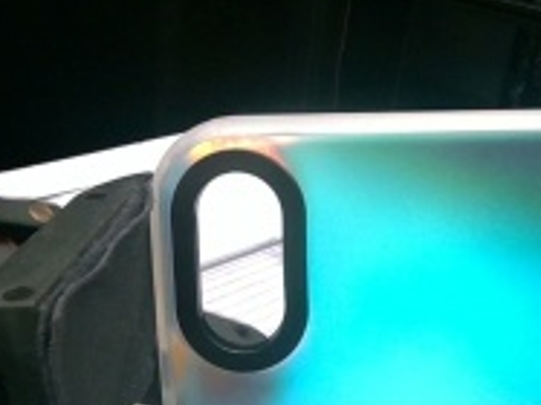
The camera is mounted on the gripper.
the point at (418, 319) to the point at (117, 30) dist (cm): 112
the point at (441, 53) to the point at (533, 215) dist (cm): 152
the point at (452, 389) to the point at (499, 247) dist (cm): 2
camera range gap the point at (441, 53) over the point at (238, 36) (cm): 20
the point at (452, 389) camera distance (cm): 8
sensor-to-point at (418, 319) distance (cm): 8
